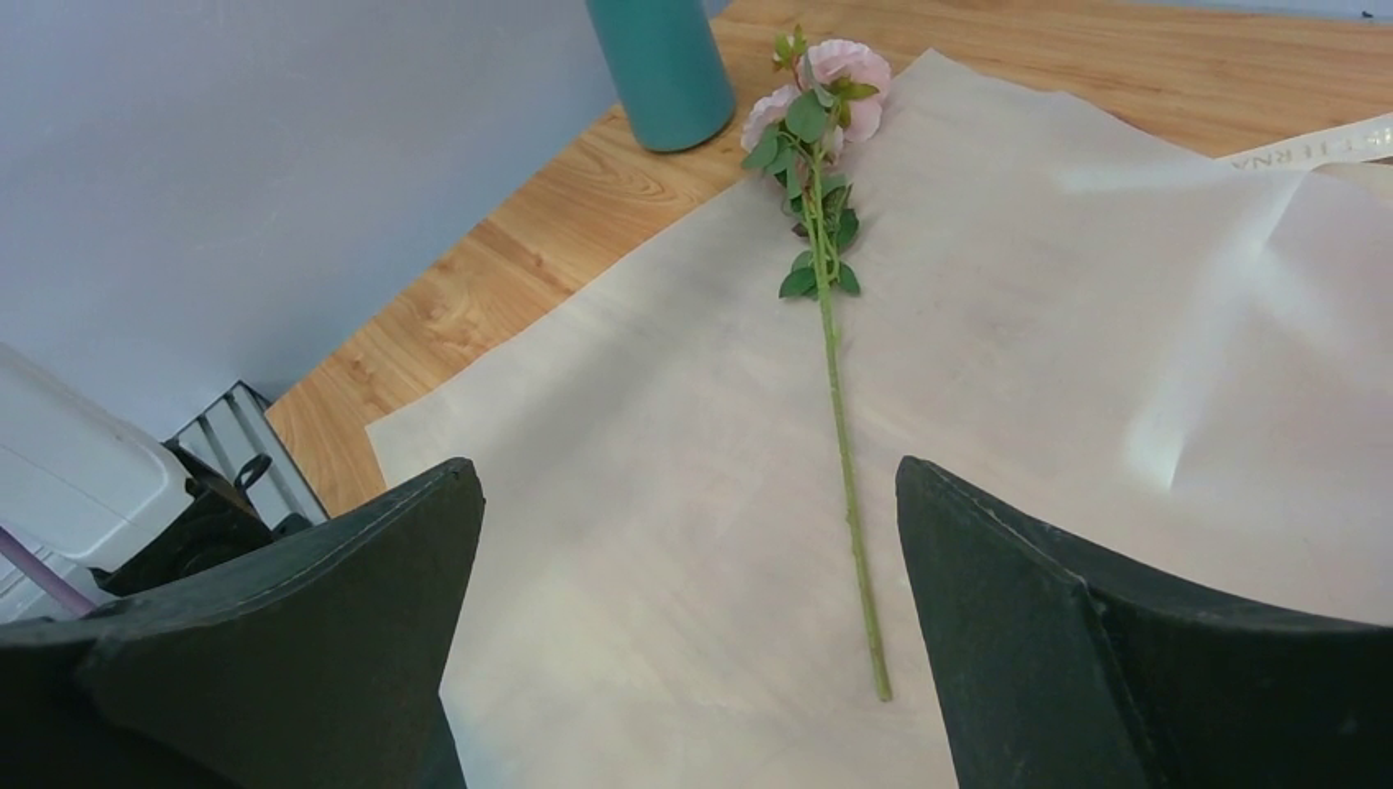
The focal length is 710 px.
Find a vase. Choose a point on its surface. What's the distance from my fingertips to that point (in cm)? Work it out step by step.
Where the fingertips would meet: pixel (661, 475), depth ≈ 14.9 cm
Vase: pixel (674, 89), depth ≈ 58.6 cm
Ahead = object depth - fingertip depth = 58.6 - 14.9 = 43.7 cm
Right of the fingertips ≈ -0.7 cm
Down from the fingertips ≈ -26.9 cm
Total distance = √(ahead² + right² + down²) = √(43.7² + (-0.7)² + (-26.9)²) = 51.3 cm
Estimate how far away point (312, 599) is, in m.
0.084
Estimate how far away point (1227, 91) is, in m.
0.467
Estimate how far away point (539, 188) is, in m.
0.680
